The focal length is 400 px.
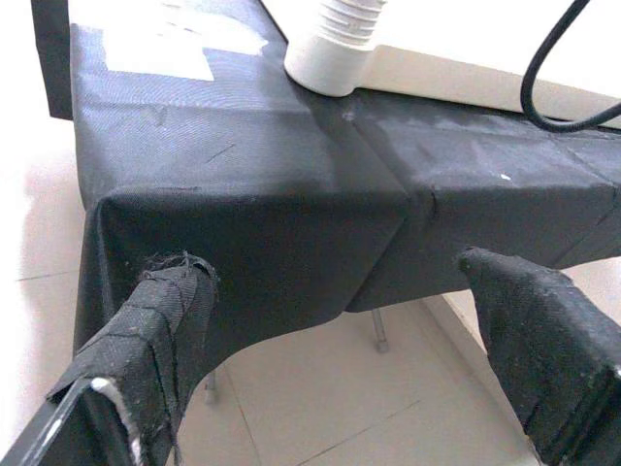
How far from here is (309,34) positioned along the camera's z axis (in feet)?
0.786

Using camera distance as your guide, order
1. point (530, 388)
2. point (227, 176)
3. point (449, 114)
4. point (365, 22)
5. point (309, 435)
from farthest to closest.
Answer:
point (309, 435)
point (449, 114)
point (365, 22)
point (227, 176)
point (530, 388)

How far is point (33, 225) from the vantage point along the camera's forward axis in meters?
0.885

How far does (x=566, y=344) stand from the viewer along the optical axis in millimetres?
66

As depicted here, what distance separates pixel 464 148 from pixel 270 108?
143 millimetres

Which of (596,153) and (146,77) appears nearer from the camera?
(146,77)

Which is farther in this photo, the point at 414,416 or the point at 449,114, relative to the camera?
the point at 414,416

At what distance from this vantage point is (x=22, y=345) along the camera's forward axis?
73.0cm

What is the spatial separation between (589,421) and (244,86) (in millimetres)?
223

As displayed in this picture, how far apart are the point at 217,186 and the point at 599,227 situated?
351 mm

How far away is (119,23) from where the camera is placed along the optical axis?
0.758ft

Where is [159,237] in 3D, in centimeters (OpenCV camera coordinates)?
(-6.1, 0.2, 15.6)

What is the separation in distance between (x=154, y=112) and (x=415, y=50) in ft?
0.615

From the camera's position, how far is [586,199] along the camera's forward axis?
0.311 metres

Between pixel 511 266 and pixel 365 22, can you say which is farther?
pixel 365 22

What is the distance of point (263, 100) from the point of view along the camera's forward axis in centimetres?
22.9

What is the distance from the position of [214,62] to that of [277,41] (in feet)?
0.248

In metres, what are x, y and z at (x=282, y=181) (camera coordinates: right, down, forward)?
(-0.014, -0.024, 0.182)

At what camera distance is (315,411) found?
0.821 metres

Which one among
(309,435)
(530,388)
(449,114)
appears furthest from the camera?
(309,435)

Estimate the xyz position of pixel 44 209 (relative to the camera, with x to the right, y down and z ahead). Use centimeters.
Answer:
(-63.4, -5.5, 92.2)

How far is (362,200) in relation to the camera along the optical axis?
19.9cm
